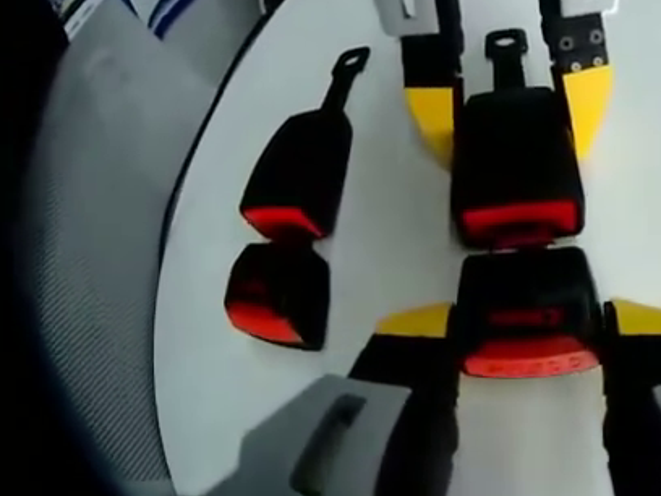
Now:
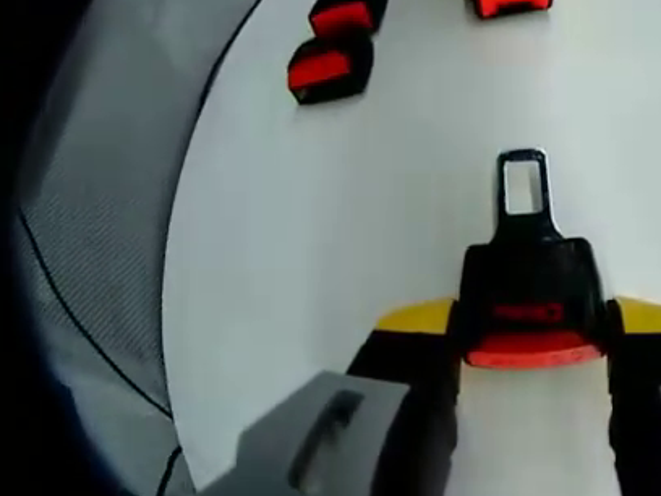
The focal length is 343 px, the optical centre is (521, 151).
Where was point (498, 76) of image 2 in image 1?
hidden
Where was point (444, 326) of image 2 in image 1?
on the gripper
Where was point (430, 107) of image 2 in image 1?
hidden
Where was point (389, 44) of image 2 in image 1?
[346, 261]
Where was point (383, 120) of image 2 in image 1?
hidden
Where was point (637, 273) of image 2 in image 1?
out of view
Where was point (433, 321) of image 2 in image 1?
on the gripper
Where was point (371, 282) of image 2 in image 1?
out of view
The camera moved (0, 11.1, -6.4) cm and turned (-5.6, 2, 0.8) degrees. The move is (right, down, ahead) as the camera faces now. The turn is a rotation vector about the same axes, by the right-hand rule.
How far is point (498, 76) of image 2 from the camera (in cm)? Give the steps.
In image 1: hidden, so can't triangulate
Depth ≈ 18.7 cm
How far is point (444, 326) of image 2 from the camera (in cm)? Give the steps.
In image 1: it moves with the camera, so can't triangulate
Depth ≈ 8.6 cm
